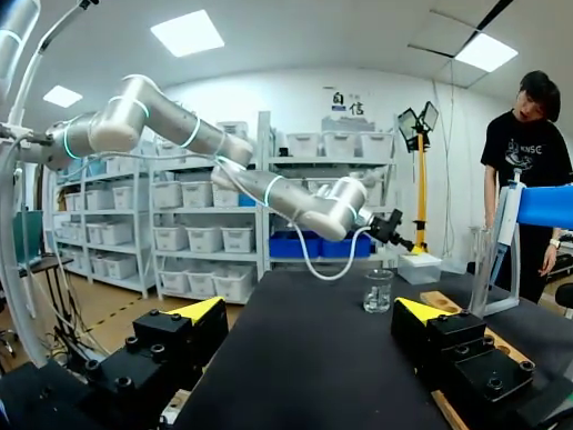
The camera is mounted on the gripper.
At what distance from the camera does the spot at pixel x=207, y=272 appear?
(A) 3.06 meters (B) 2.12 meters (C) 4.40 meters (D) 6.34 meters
(B) 2.12 meters

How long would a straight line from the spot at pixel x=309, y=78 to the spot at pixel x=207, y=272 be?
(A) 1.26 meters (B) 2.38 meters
(B) 2.38 meters

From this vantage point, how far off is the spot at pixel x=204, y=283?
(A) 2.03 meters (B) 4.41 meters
(A) 2.03 meters

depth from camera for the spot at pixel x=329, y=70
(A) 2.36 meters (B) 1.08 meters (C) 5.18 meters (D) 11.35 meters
(A) 2.36 meters

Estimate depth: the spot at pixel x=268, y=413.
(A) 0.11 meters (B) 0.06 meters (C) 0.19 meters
(C) 0.19 meters

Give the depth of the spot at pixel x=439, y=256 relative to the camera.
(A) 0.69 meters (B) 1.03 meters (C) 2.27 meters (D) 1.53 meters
(C) 2.27 meters

